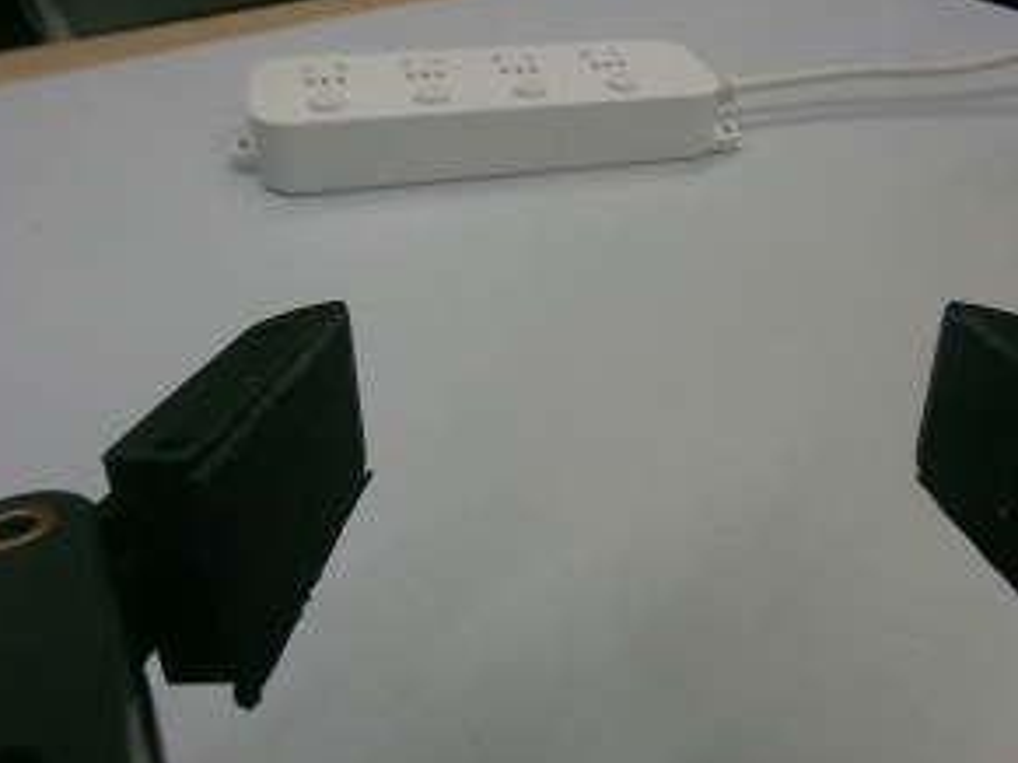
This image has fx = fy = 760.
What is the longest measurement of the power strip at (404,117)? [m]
Approximately 0.199 m.
